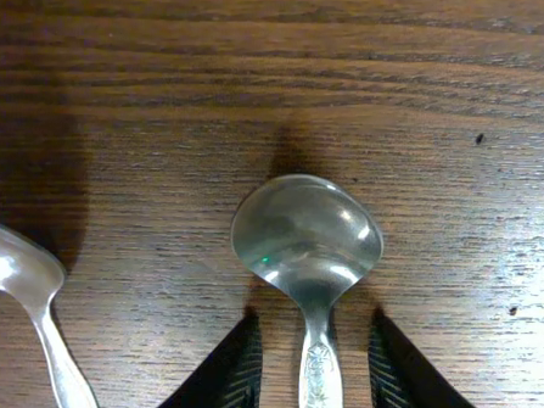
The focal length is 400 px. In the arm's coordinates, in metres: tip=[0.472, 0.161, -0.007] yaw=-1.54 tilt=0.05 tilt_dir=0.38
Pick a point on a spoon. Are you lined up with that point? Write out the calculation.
Spoon: pixel (306, 232)
Where the gripper would land: (315, 336)
Offset right in the image ≈ -0.002 m
Offset up in the image ≈ 0.031 m
Image right, in the arm's axes = (cos(yaw), sin(yaw)) = (cos(-1.54), sin(-1.54)) = (0.031, -1.000)
Image up, in the arm's axes = (-sin(yaw), cos(yaw)) = (1.000, 0.031)
Move = offset right · image right + offset up · image up = -0.002 · (0.031, -1.000) + 0.031 · (1.000, 0.031) = (0.031, 0.003) m
Goal = tip + move = (0.472, 0.161) + (0.031, 0.003) = (0.503, 0.164) m
Length of the move = √(0.031² + 0.003²) = 0.031 m
Lined up (within 0.02 m)? 0.031 ≥ 0.02, so no
